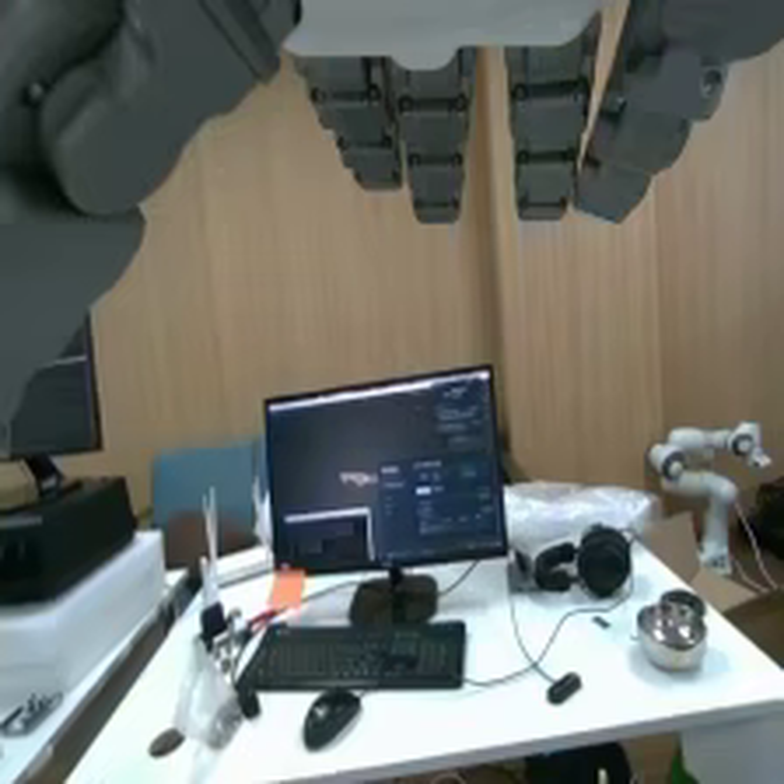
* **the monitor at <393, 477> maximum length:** 21.3 inches
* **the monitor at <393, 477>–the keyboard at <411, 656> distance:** 11.7 inches
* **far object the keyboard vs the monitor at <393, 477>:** the monitor
